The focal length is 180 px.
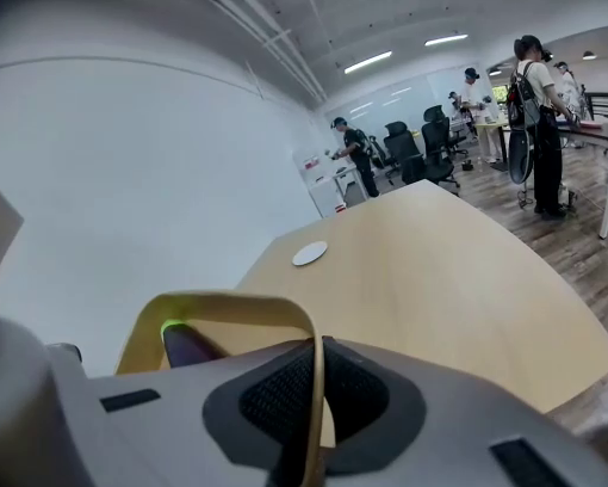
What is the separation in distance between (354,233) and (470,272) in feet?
1.428

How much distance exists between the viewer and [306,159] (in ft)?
6.379

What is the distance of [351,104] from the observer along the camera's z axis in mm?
3782

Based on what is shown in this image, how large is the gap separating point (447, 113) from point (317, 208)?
4636mm

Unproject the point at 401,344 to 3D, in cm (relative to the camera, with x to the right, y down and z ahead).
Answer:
(15.3, 16.2, 23.9)

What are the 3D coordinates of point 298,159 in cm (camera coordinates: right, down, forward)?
(-7.3, -96.4, 196.4)

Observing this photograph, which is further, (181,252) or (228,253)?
(228,253)

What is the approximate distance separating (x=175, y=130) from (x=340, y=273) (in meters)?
1.037

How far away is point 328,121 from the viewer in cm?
410.6

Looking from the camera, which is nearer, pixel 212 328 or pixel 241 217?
pixel 212 328

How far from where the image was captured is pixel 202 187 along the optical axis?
82.9 centimetres

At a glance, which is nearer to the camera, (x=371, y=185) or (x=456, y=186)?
(x=456, y=186)

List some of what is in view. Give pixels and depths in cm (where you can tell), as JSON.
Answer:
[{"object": "thin tray wall", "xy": [227, 304], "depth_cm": 12.4}, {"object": "eggplant", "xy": [188, 347]}]

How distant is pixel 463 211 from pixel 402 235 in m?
0.204

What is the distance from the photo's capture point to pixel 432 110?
5.111ft

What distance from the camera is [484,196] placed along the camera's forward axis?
56.89 inches

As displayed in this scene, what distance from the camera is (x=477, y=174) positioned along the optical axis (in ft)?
6.260

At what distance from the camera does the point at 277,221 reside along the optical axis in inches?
52.34
